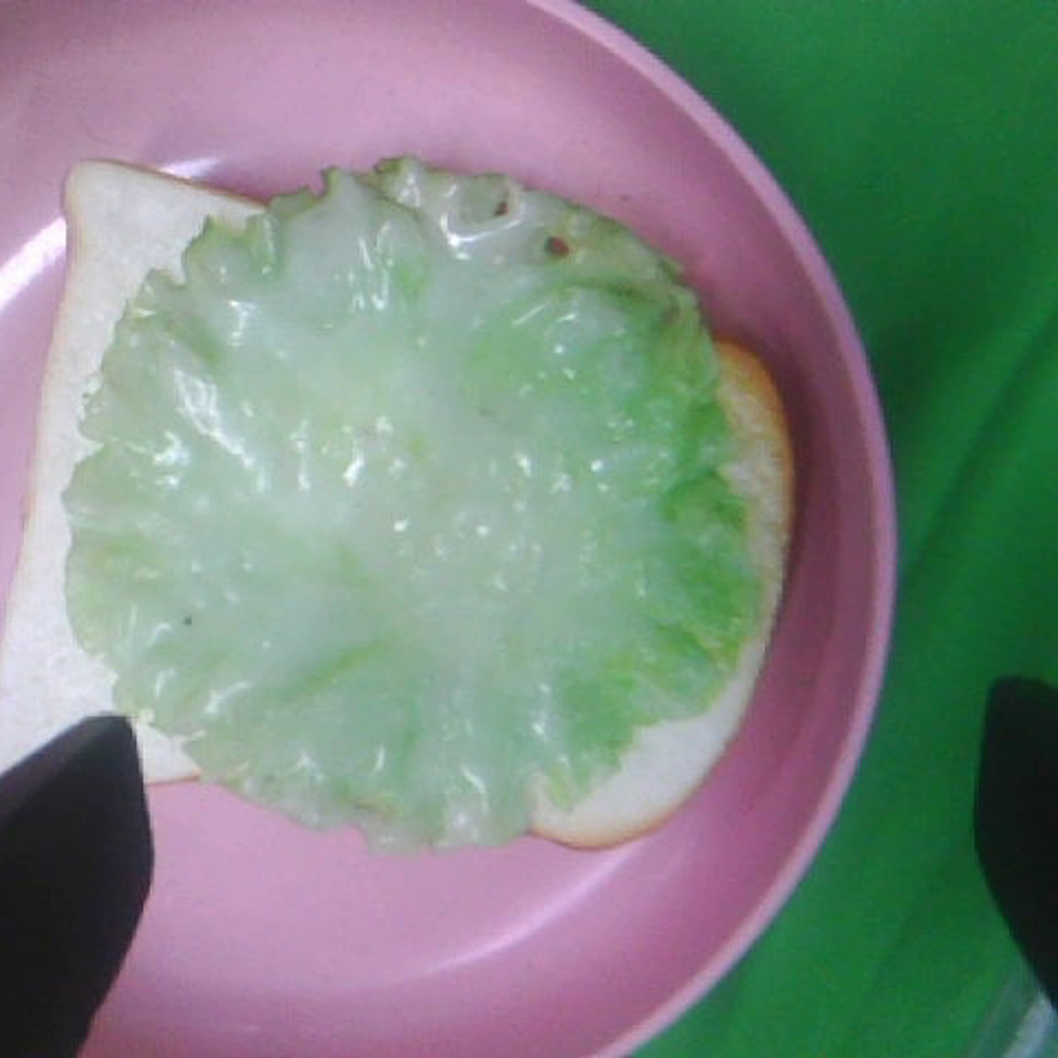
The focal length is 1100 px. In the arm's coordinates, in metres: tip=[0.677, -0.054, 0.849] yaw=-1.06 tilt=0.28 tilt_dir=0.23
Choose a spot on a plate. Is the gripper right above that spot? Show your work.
Plate: at (287, 942)
Spot straight below the gripper: (504, 636)
Offset right in the picture ≈ -0.040 m
Offset up in the picture ≈ -0.065 m
Picture right, in the arm's axes = (cos(yaw), sin(yaw)) = (cos(-1.06), sin(-1.06)) = (0.489, -0.872)
Picture up, in the arm's axes = (-sin(yaw), cos(yaw)) = (0.872, 0.489)
Move = offset right × picture right + offset up × picture up = -0.040 × (0.489, -0.872) + (-0.065) × (0.872, 0.489) = (-0.076, 0.003) m
Goal = tip + move = (0.677, -0.054) + (-0.076, 0.003) = (0.601, -0.051) m
Length of the move = √((-0.076)² + 0.003²) = 0.076 m
Lined up (within 0.02 m)? 0.076 ≥ 0.02, so no
